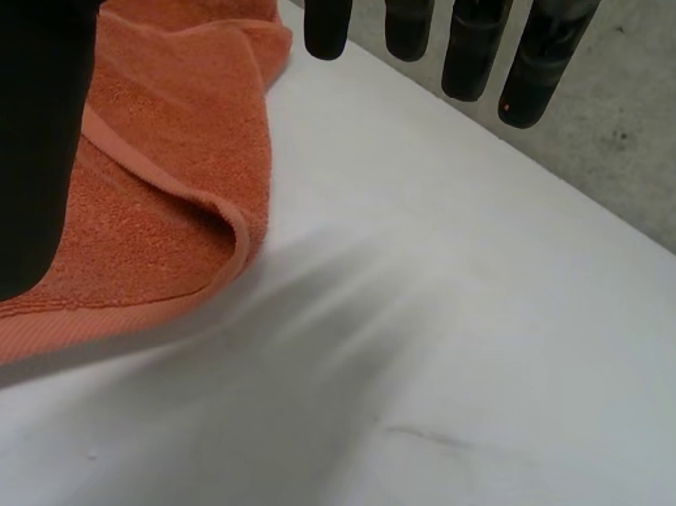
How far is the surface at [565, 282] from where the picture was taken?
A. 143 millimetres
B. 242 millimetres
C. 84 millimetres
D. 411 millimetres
D
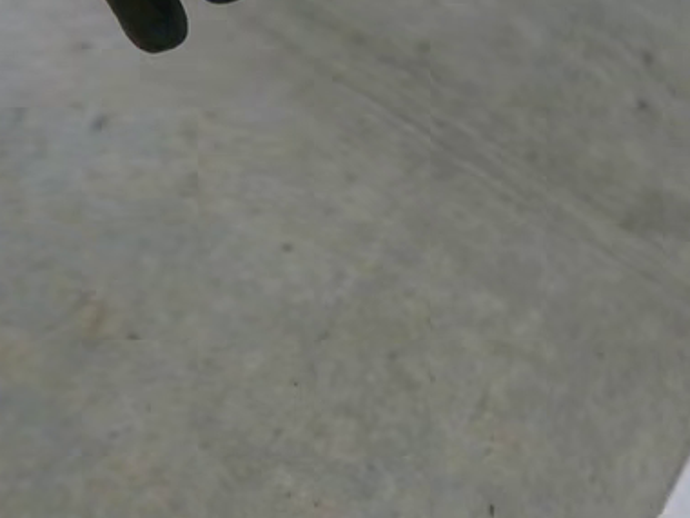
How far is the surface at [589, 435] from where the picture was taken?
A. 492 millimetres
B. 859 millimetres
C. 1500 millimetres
A
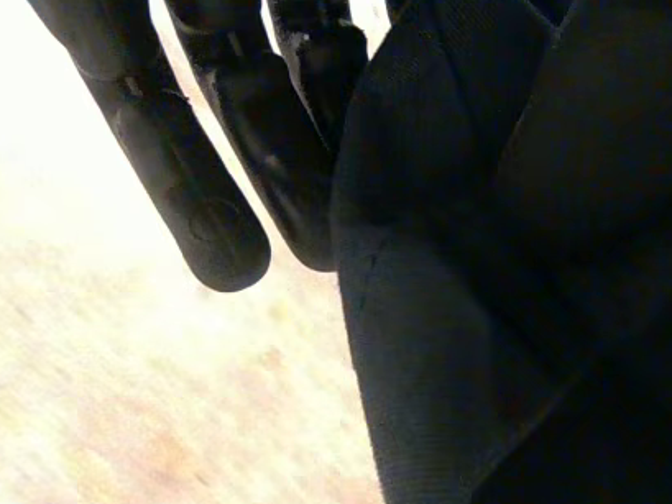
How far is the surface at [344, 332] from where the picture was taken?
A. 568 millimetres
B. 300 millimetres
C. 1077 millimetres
A
